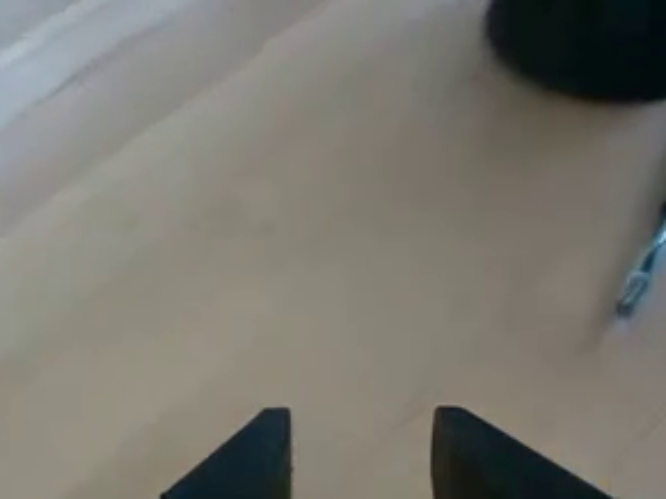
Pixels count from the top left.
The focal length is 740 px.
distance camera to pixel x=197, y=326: 21.1 cm
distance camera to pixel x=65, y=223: 24.3 cm
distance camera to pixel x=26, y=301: 22.5 cm
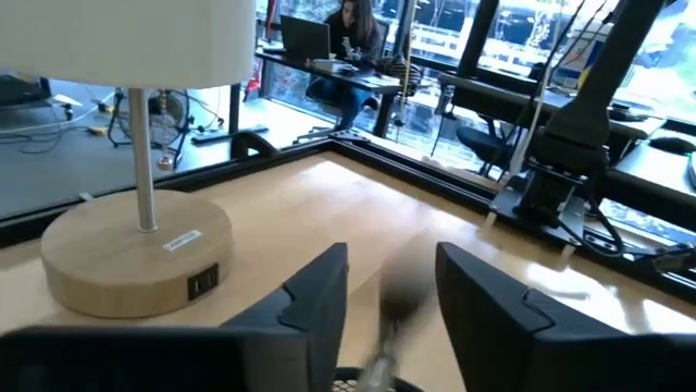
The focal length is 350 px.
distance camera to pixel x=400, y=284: 35.9 cm
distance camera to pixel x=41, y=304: 25.6 cm
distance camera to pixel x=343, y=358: 26.5 cm
